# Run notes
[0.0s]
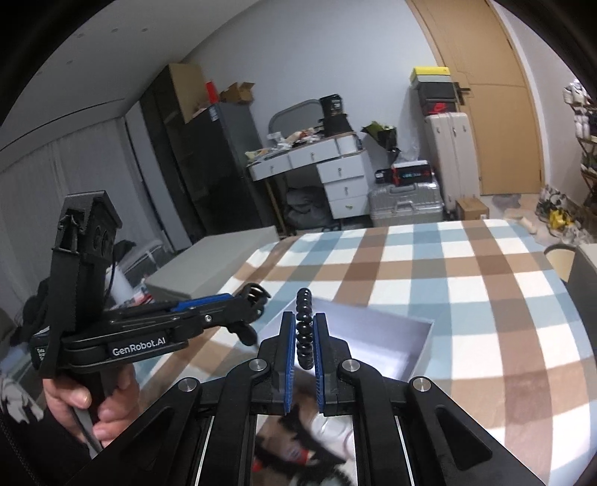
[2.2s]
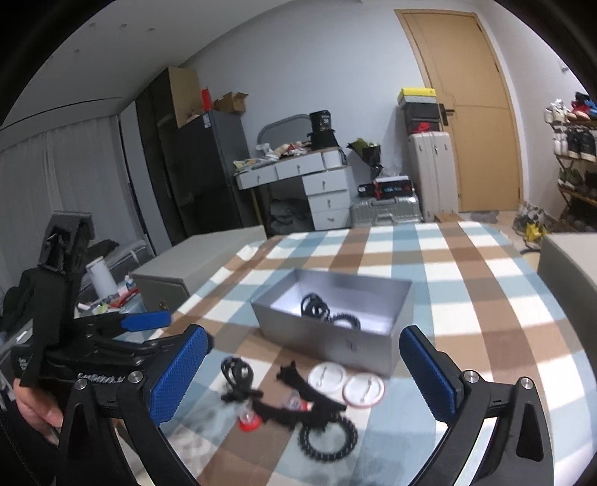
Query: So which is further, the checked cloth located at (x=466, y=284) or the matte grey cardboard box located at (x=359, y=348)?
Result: the checked cloth
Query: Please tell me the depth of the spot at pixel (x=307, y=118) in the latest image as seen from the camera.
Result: 6.0 feet
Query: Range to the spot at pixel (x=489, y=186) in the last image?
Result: 5.1 feet
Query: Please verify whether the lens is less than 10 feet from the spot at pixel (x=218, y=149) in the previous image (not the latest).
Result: yep
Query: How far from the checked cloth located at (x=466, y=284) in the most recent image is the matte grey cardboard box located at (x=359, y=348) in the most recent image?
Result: 0.8 feet
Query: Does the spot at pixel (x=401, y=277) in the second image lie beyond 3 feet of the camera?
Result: nope
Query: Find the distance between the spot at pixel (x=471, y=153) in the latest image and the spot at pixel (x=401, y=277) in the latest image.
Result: 6.6 feet
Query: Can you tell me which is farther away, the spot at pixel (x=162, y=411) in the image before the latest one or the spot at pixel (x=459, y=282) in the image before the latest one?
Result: the spot at pixel (x=459, y=282) in the image before the latest one
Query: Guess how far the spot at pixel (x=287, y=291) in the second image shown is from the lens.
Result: 1.1 feet
